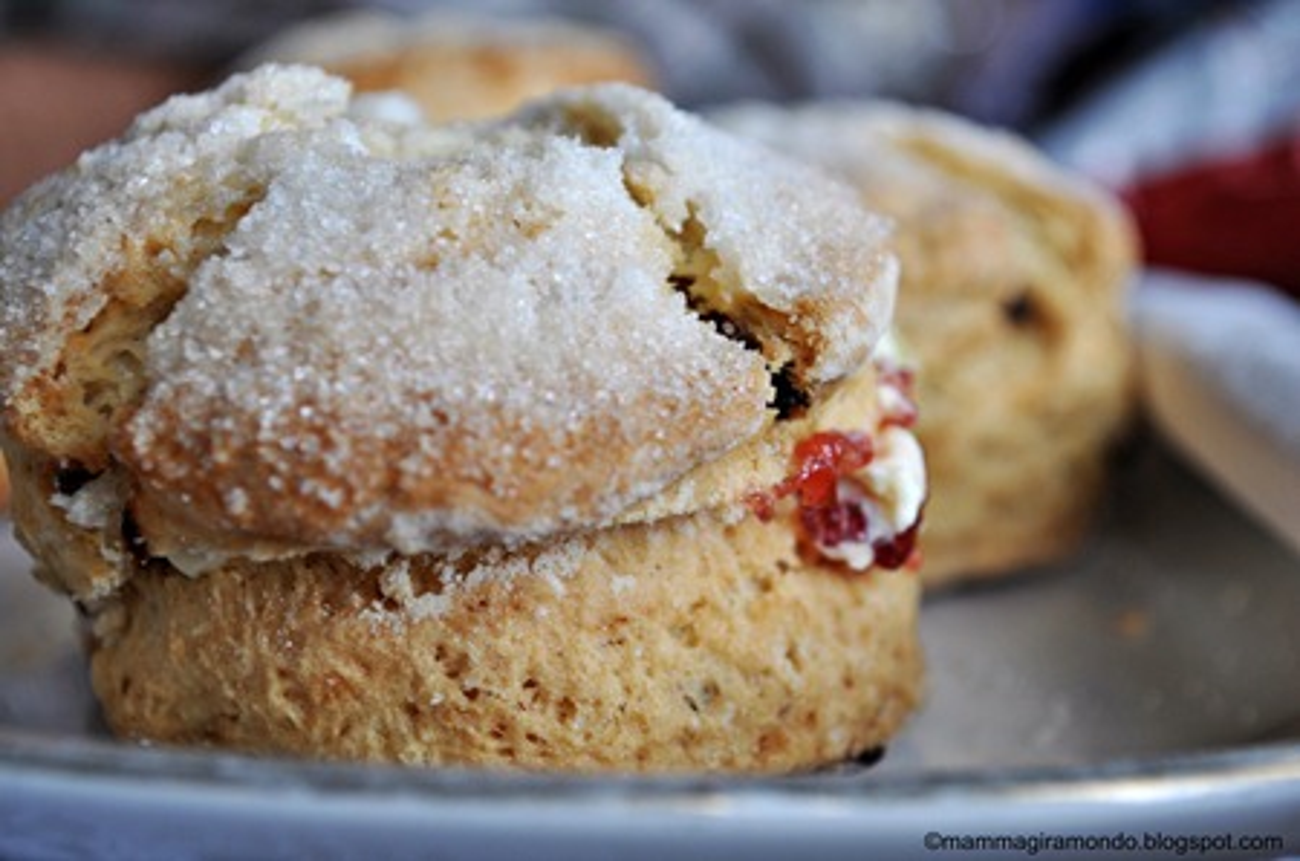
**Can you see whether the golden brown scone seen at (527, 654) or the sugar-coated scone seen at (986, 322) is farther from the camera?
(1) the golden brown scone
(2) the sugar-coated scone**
2

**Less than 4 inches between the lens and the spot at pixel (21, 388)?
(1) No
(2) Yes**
1

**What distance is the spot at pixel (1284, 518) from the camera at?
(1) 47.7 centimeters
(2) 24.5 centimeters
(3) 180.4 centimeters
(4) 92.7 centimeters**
2

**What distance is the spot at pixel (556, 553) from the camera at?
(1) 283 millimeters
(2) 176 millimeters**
2

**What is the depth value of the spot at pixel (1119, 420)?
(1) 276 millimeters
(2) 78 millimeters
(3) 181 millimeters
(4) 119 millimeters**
1

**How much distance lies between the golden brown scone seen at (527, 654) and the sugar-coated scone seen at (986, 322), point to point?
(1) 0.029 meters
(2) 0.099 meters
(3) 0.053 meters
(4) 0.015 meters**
2

